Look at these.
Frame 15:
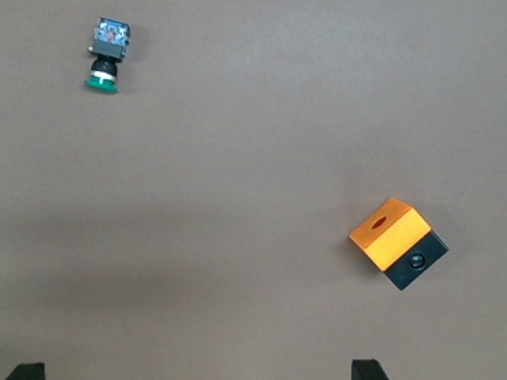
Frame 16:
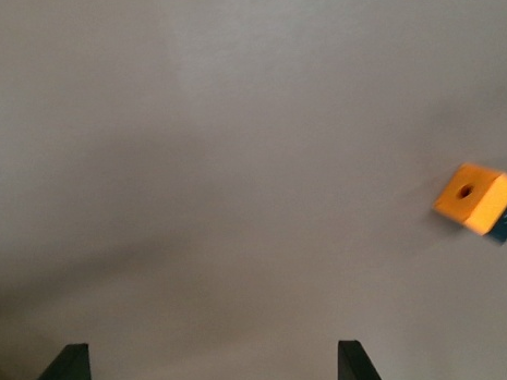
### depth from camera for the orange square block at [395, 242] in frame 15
0.575 m, roughly.

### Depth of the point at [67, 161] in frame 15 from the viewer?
0.618 m.

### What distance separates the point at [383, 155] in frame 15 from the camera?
Depth: 0.637 m.

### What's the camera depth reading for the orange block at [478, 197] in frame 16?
Approximately 0.522 m.

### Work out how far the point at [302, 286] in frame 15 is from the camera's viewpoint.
Maybe 0.656 m.

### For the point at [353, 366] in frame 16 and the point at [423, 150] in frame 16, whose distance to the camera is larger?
The point at [423, 150] in frame 16 is the farther one.

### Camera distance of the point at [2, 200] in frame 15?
It's 0.619 m away.

